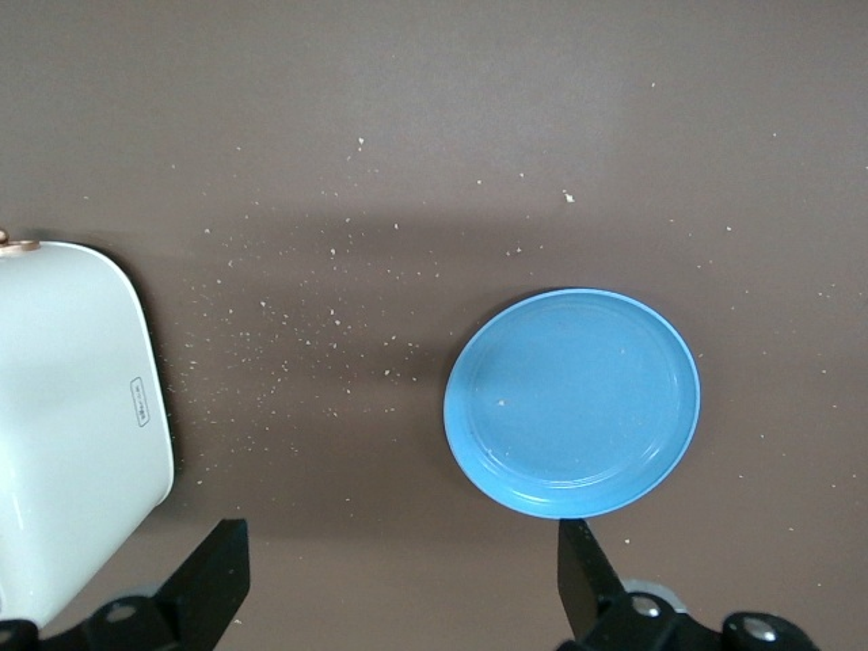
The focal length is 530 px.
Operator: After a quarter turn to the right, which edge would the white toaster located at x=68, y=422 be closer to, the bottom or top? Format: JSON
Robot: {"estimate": "top"}
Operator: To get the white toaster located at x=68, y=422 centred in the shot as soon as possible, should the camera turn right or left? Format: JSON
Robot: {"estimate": "left"}
